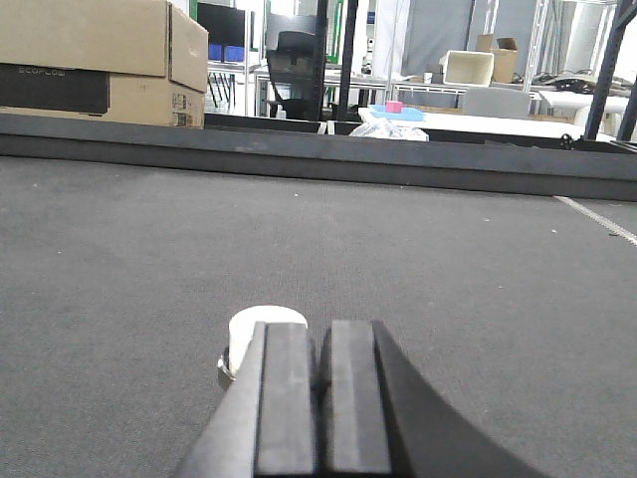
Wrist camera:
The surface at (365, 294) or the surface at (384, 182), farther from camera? The surface at (384, 182) is the more distant one.
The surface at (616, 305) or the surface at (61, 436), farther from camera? The surface at (616, 305) is the more distant one.
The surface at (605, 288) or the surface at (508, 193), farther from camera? The surface at (508, 193) is the more distant one.
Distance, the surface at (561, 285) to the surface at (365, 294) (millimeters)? 229 millimetres
